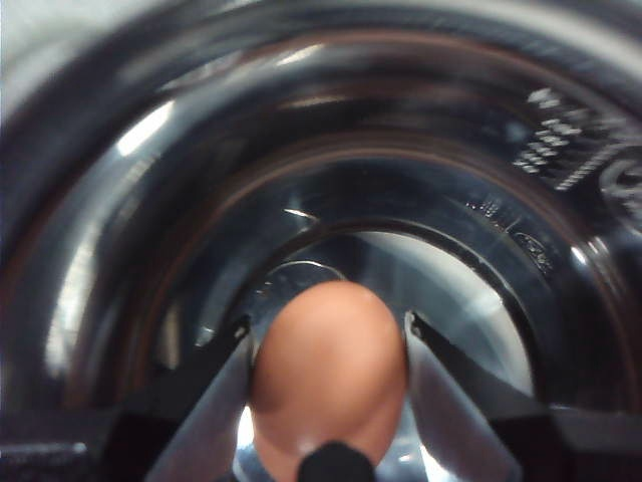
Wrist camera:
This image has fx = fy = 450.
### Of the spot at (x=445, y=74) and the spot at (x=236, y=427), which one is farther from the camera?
spot at (x=445, y=74)

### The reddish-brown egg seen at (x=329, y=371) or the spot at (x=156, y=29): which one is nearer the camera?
reddish-brown egg seen at (x=329, y=371)

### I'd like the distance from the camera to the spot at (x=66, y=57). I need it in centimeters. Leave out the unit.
13.4

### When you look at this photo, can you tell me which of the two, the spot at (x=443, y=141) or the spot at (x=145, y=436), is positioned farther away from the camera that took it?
spot at (x=443, y=141)

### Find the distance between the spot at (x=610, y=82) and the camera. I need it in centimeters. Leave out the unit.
11.8

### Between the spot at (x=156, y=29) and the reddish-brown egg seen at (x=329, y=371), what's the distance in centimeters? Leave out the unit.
10.9

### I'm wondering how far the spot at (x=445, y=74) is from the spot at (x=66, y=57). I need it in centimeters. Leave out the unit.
11.4

